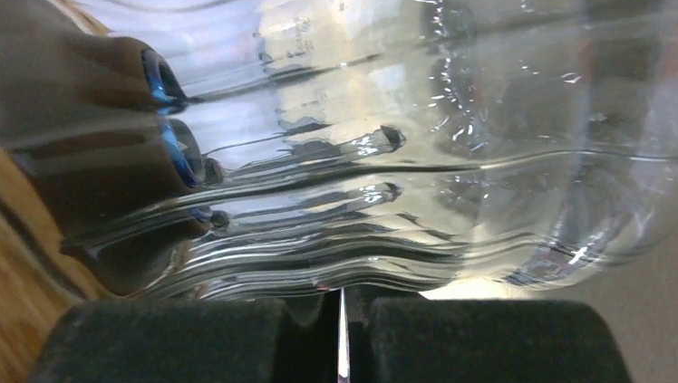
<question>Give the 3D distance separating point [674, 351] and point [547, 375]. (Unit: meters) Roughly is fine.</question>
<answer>roughly 0.07m</answer>
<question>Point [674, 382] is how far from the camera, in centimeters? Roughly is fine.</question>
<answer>roughly 8cm</answer>
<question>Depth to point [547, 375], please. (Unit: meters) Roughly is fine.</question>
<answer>roughly 0.03m</answer>
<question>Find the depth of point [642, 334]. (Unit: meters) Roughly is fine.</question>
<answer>roughly 0.08m</answer>
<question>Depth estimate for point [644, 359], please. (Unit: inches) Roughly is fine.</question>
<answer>roughly 3in</answer>
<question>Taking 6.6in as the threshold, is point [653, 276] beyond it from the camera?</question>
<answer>no</answer>
